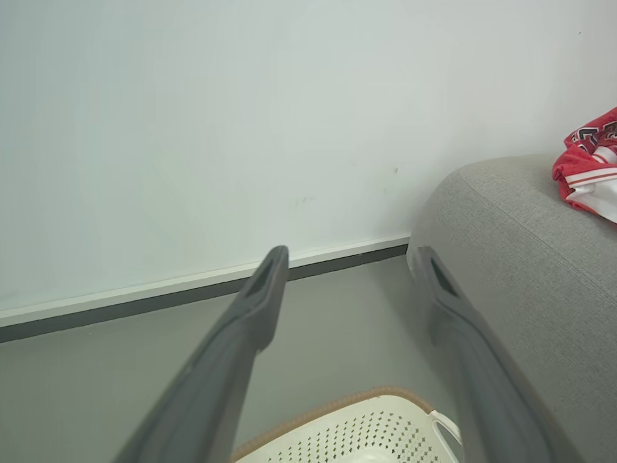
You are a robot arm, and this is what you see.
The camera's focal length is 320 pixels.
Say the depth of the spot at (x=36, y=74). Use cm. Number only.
37.9
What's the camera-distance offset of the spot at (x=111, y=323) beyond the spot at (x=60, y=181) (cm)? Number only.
14.4
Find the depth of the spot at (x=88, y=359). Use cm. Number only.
54.1
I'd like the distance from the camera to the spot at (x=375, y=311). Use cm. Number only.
64.7
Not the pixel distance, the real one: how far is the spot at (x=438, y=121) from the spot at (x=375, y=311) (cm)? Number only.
40.9
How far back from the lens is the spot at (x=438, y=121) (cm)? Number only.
58.2
